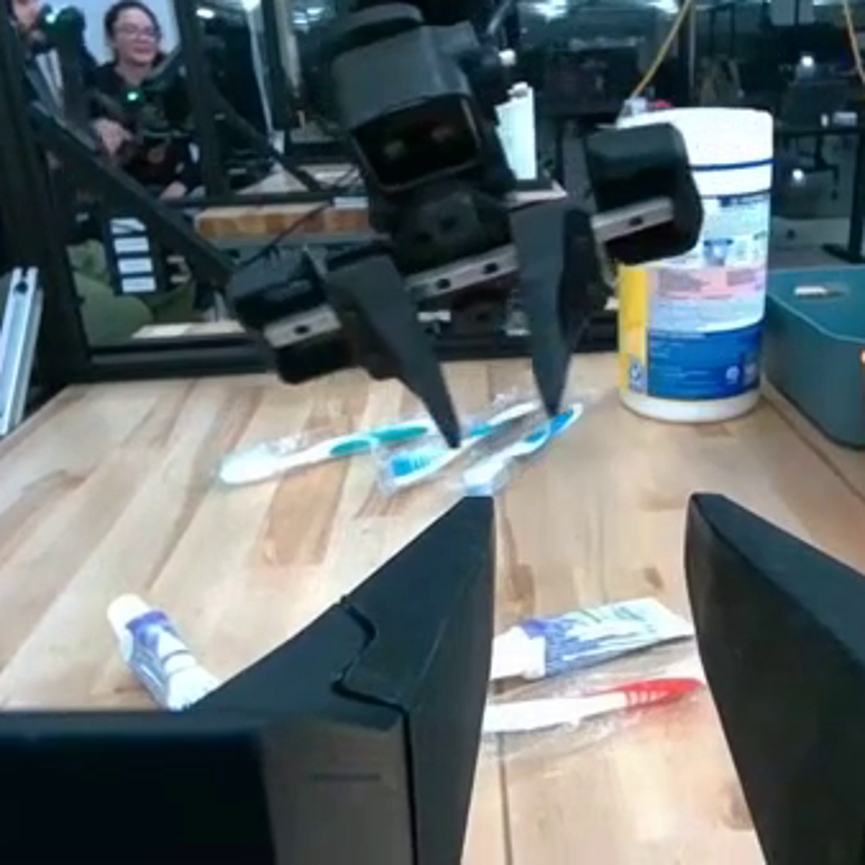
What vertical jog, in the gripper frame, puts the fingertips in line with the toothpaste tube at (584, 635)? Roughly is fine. 176mm down
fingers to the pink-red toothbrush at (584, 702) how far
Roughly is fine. 256mm
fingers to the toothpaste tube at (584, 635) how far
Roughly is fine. 285mm
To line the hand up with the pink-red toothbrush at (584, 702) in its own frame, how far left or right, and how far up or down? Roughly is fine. 11mm right / 179mm down
